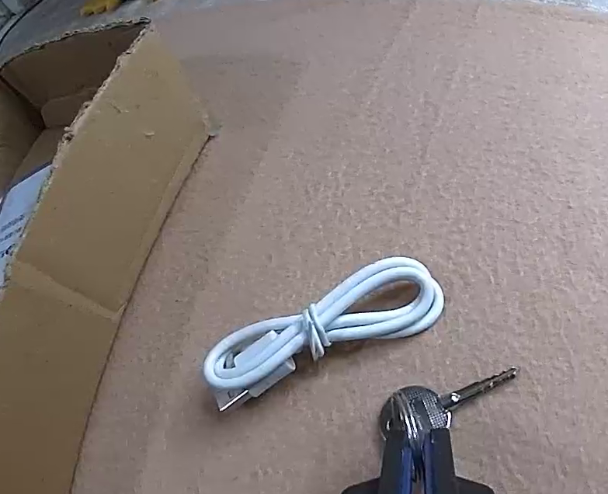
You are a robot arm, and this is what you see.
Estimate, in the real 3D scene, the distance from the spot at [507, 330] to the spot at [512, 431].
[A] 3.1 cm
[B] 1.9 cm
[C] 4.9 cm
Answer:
A
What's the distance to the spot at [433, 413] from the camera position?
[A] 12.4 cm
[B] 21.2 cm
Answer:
A
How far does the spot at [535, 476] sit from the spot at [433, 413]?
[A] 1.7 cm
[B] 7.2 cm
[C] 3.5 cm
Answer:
C
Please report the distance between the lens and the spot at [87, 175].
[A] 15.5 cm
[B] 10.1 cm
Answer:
A
